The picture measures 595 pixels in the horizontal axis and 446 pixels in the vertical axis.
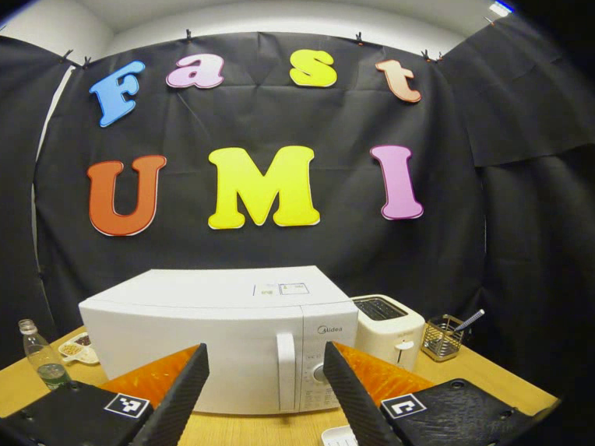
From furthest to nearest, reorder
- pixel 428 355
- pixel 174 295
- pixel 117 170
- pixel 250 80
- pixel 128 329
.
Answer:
1. pixel 250 80
2. pixel 117 170
3. pixel 428 355
4. pixel 174 295
5. pixel 128 329

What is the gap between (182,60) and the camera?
2.284ft

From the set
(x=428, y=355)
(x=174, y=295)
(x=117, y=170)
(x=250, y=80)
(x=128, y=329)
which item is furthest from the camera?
(x=250, y=80)

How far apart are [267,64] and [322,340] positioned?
3.272ft

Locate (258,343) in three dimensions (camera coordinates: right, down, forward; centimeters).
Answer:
(-4.4, 16.4, 26.3)

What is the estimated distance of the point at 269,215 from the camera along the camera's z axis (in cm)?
73.2

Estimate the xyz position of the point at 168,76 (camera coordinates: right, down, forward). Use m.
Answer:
(-0.457, -0.637, 0.685)

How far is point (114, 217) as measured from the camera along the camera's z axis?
2.049 ft

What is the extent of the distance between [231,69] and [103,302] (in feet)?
3.026

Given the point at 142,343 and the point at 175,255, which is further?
the point at 175,255

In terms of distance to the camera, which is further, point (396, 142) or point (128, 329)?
point (396, 142)

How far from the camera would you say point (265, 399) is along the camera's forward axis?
26.9 cm

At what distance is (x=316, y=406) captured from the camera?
0.280 m

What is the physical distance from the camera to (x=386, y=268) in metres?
0.754

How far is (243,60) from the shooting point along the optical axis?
2.467 ft

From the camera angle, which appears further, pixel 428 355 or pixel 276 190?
pixel 276 190

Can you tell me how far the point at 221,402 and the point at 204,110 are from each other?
88.4cm

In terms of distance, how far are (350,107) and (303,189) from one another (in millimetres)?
402

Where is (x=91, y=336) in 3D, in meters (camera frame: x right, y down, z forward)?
(-0.288, 0.180, 0.225)

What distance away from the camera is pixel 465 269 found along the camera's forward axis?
76.6cm

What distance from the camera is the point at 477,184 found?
0.792m

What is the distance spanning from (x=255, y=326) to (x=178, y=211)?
54.6cm

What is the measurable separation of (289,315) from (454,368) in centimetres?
43.0
